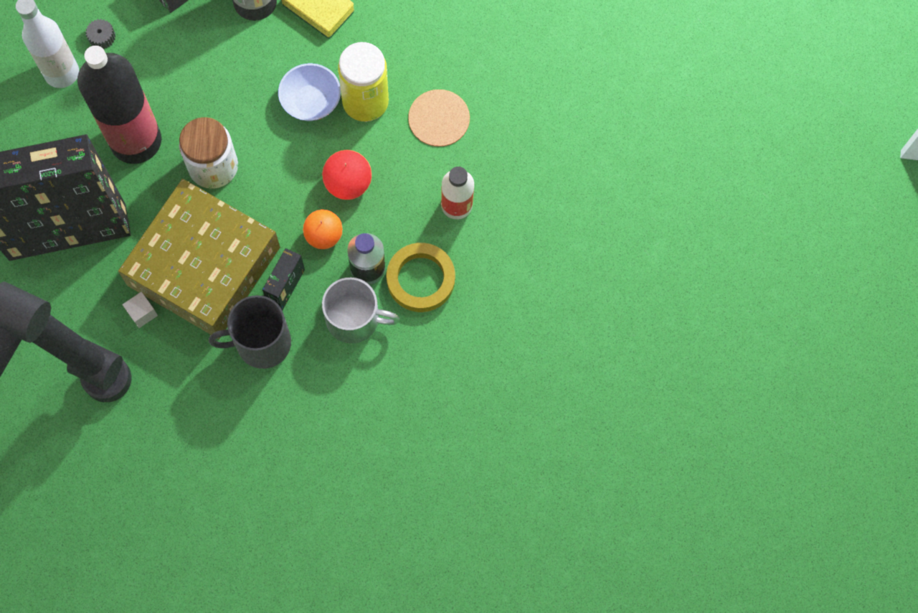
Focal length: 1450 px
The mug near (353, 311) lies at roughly 236 centimeters from the camera.
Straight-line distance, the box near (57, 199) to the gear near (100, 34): 42 centimeters.
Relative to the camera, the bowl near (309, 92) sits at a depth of 247 centimeters.
